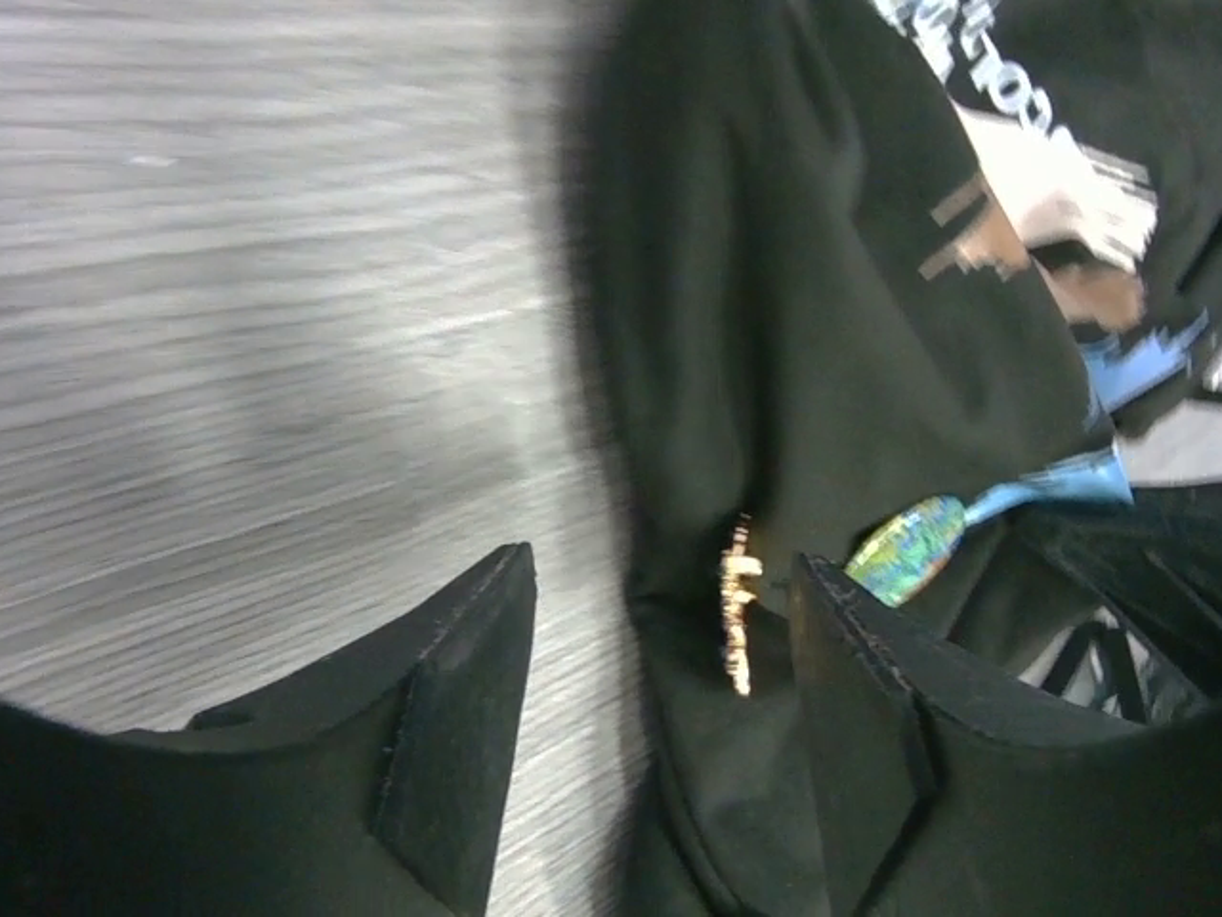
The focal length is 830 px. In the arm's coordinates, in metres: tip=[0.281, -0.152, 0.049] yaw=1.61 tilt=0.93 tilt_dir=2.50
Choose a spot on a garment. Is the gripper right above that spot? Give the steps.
Garment: at (779, 287)
Spot straight below the gripper: (541, 519)
Gap right in the image ≈ 0.033 m
Gap up in the image ≈ 0.049 m
Image right, in the arm's axes = (cos(yaw), sin(yaw)) = (cos(1.61), sin(1.61)) = (-0.039, 0.999)
Image up, in the arm's axes = (-sin(yaw), cos(yaw)) = (-0.999, -0.039)
Move = gap right · image right + gap up · image up = 0.033 · (-0.039, 0.999) + 0.049 · (-0.999, -0.039) = (-0.050, 0.031) m
Goal = tip + move = (0.281, -0.152) + (-0.050, 0.031) = (0.231, -0.121) m
Length of the move = √((-0.050)² + 0.031²) = 0.059 m
Lined up (within 0.02 m)? 0.059 ≥ 0.02, so no
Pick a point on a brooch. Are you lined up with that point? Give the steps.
Brooch: at (739, 604)
Spot straight below the gripper: (541, 519)
Gap right in the image ≈ 0.038 m
Gap up in the image ≈ -0.023 m
Image right, in the arm's axes = (cos(yaw), sin(yaw)) = (cos(1.61), sin(1.61)) = (-0.039, 0.999)
Image up, in the arm's axes = (-sin(yaw), cos(yaw)) = (-0.999, -0.039)
Move = gap right · image right + gap up · image up = 0.038 · (-0.039, 0.999) + (-0.023) · (-0.999, -0.039) = (0.021, 0.039) m
Goal = tip + move = (0.281, -0.152) + (0.021, 0.039) = (0.302, -0.113) m
Length of the move = √(0.021² + 0.039²) = 0.044 m
Lined up (within 0.02 m)? 0.044 ≥ 0.02, so no
